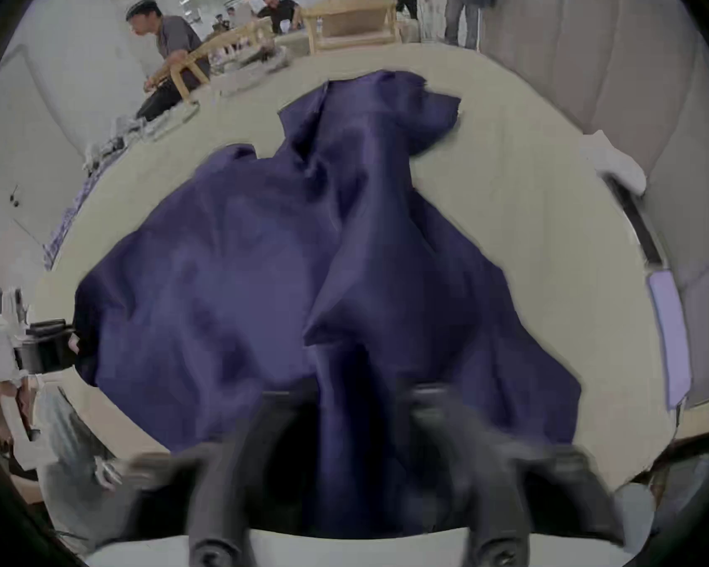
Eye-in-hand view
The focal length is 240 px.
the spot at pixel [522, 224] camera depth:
18 cm
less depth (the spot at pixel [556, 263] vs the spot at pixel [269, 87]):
the spot at pixel [556, 263]
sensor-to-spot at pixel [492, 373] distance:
13 cm
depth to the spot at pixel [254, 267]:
18 cm
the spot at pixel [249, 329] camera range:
16 cm
